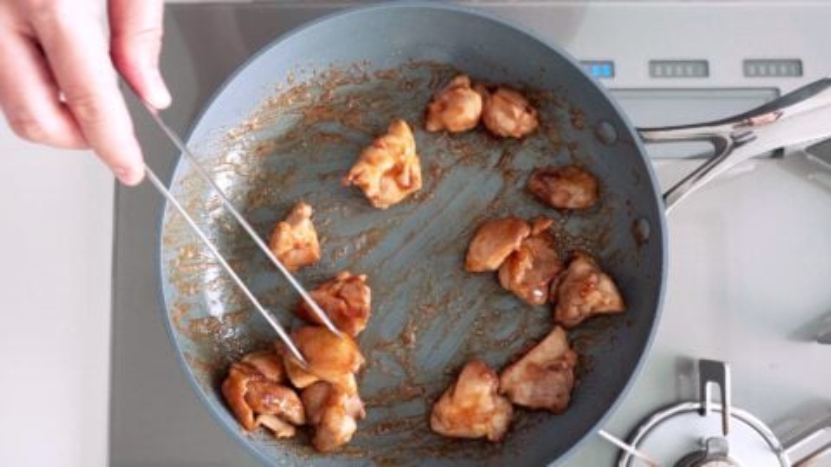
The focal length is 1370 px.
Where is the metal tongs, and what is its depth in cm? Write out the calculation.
Location: (246, 229)
Edge pixels: (128, 87), (305, 364)
Span in pixels = √((305 − 128)² + (364 − 87)²) = 329 px
Real span ≈ 17.4 cm
Distance from the camera = focal length × real span ÷ span in pixels = 1370 × 17.4 ÷ 329 = 72.5 cm
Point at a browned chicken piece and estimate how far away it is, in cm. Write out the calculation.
Location: (388, 166)
Edge pixels: (371, 201), (407, 125)
Span in pixels = √((407 − 371)² + (201 − 125)²) = 84 px
Real span ≈ 4.7 cm
Distance from the camera = focal length × real span ÷ span in pixels = 1370 × 4.7 ÷ 84 = 76.7 cm
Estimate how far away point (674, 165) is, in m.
0.79
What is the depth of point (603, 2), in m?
0.80
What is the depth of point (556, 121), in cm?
78.3
